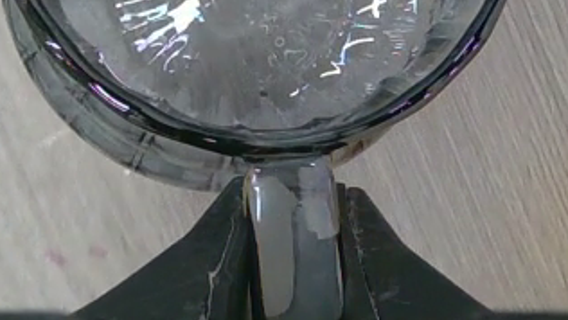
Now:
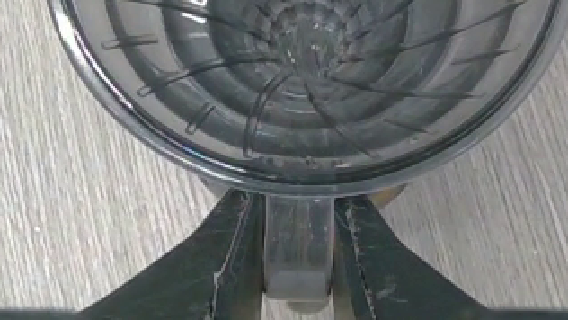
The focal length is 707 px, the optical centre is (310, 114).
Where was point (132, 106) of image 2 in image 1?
moved
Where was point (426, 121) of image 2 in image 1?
moved
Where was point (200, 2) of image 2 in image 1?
moved
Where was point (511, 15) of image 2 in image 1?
moved
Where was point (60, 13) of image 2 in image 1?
moved
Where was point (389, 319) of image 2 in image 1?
on the gripper
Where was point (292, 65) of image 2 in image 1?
moved
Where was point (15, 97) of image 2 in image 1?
out of view
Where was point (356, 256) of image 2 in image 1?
on the gripper
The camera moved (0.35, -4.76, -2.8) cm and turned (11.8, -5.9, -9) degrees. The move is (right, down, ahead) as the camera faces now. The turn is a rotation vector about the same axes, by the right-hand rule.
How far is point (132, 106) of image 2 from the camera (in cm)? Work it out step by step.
Match in image 1: it moved, so can't triangulate
Estimated depth: about 12.8 cm
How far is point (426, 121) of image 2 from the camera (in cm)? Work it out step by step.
Match in image 1: it moved, so can't triangulate
Estimated depth: about 14.0 cm
